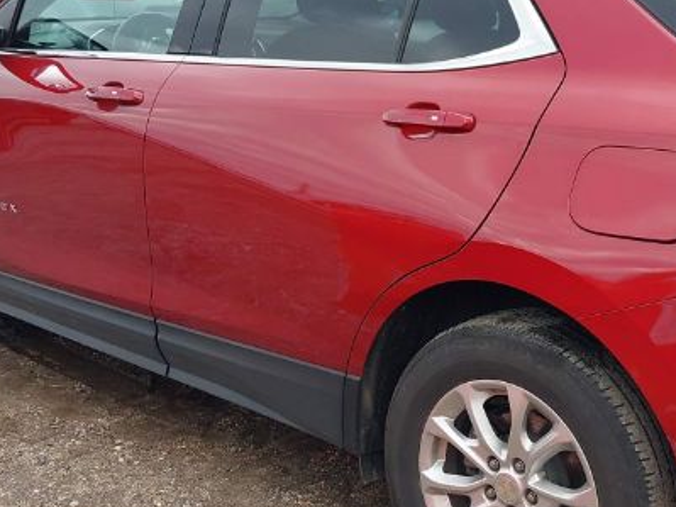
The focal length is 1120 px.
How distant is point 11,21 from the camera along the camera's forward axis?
3868 mm

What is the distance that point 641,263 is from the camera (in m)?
2.09

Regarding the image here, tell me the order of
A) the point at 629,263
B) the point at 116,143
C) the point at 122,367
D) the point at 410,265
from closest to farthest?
the point at 629,263, the point at 410,265, the point at 116,143, the point at 122,367

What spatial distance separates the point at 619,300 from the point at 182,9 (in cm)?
167

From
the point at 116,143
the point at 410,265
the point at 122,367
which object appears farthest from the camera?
the point at 122,367

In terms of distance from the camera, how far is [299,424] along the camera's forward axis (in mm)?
2949

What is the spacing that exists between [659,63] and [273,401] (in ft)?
4.56

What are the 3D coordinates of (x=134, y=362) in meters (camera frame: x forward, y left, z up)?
(3.49, 0.61, -0.33)

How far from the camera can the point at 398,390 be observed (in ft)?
8.61

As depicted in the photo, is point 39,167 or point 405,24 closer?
point 405,24

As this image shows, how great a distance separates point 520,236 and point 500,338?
0.23m

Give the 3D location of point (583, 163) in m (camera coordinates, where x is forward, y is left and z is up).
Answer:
(2.20, -0.49, 0.18)

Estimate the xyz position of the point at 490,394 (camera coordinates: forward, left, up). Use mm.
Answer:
(2439, -336, -310)

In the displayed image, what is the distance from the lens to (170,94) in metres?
3.10

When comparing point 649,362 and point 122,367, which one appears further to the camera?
point 122,367

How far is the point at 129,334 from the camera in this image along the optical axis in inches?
135

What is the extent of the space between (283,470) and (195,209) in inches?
36.2

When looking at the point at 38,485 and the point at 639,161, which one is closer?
the point at 639,161

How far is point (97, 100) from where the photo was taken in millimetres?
3327

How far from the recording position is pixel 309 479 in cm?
341

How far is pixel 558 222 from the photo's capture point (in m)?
2.21

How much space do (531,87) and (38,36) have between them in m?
1.99

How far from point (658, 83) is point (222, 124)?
120 cm
